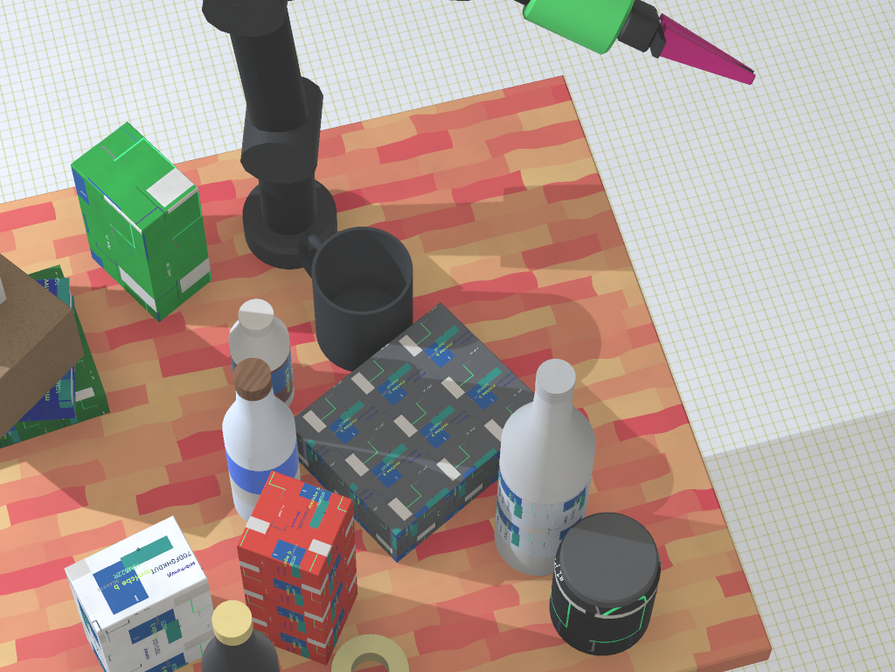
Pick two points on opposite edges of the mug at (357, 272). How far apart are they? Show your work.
Actual size ≈ 11.1 cm
Endpoints: (348, 228), (375, 351)
Size in the image = √((375 - 348)² + (351 - 228)²) = 126 px
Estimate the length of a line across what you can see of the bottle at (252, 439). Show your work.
Actual size ≈ 5.8 cm
Endpoints: (225, 443), (295, 433)
Size in the image = √((295 - 225)² + (443 - 433)²) = 71 px
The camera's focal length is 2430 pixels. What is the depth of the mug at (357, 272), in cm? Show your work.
Depth = focal length · actual size / size in the image = 2430 · 11.1 / 126 = 214.1 cm
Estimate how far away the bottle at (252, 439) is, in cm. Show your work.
Depth = focal length · actual size / size in the image = 2430 · 5.8 / 71 = 198.5 cm
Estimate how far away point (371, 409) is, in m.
2.101
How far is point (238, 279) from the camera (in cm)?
222.9
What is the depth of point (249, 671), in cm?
187.6
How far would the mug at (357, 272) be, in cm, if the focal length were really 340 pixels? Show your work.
Depth = focal length · actual size / size in the image = 340 · 11.1 / 126 = 30.0 cm
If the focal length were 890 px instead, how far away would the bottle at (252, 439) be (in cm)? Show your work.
Depth = focal length · actual size / size in the image = 890 · 5.8 / 71 = 72.7 cm
